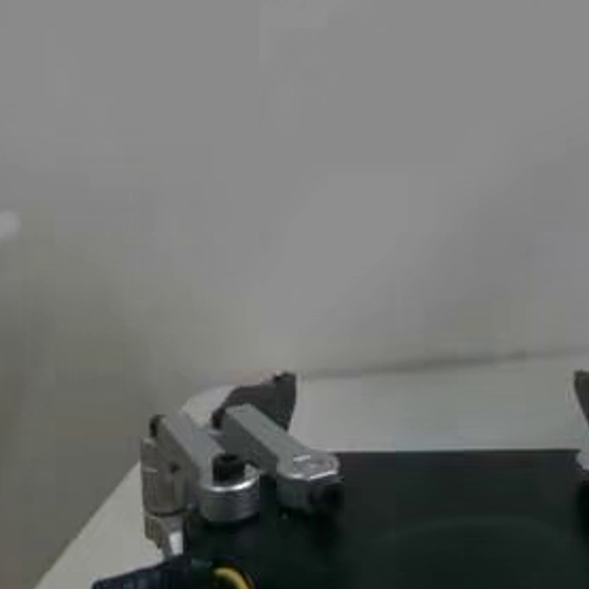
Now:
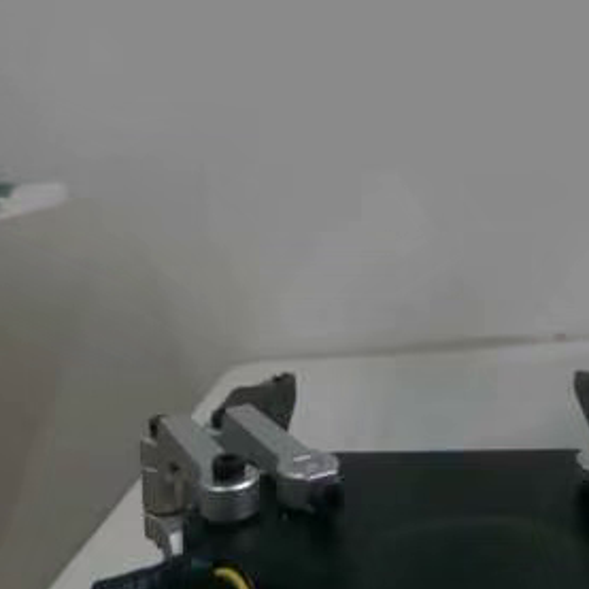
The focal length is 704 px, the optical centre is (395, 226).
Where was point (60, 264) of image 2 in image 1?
[17, 293]
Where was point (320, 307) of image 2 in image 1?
[282, 330]
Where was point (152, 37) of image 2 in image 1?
[106, 61]
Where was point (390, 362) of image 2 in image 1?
[353, 384]
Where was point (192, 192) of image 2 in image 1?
[150, 217]
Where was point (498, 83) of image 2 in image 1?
[455, 103]
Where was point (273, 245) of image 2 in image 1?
[233, 269]
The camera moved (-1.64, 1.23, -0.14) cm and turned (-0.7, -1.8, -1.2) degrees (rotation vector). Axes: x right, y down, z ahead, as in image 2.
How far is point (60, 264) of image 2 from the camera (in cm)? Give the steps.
Same point in image 1: (17, 293)
Lens distortion: small
Without the rotation = (17, 293) rotated by (0.7, 1.8, 1.2) degrees = (44, 276)
Parallax in x = 44 − 60 = -16 px
Pixels from centre = 44 − 395 = -351 px
Depth = (focal length × move right − pixels from centre × move ahead) / parallax = (704 × (-1.64) − (-351) × (-0.14)) / (-16) = (-1154.56 − 49.14) / (-16) = -1203.7 / (-16) = 75.2 cm
